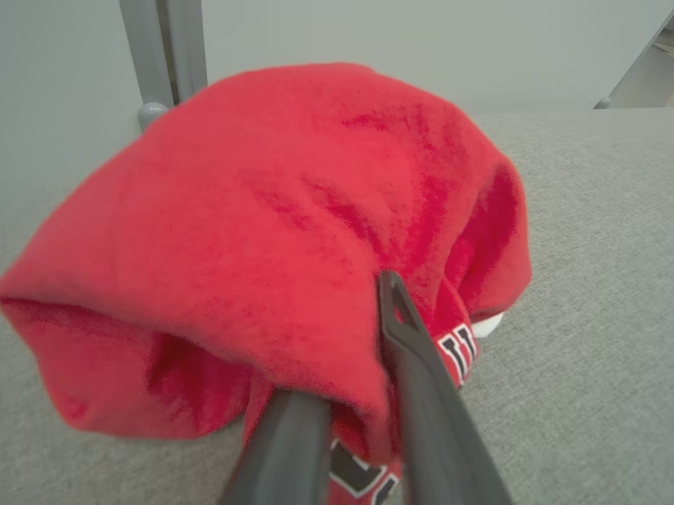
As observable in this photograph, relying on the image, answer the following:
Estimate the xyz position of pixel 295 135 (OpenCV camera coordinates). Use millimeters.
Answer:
(-12, -34, 100)

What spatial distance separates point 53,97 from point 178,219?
440mm

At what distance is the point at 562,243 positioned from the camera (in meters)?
0.190

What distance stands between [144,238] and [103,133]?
0.454 metres

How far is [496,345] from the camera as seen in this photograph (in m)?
0.142

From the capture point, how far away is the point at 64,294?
8.1 centimetres

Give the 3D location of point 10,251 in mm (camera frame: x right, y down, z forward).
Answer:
(-164, -1, 174)

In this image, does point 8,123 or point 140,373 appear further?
point 8,123

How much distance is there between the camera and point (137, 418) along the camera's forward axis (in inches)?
3.95

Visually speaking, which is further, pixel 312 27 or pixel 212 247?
pixel 312 27

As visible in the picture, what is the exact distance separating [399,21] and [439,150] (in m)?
0.470

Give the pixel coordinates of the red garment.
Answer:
(254, 231)

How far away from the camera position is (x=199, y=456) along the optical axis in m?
0.112

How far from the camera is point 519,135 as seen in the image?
27.5cm

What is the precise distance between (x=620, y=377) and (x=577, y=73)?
2.682 ft

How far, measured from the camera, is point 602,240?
196 millimetres

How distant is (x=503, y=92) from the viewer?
26.05 inches
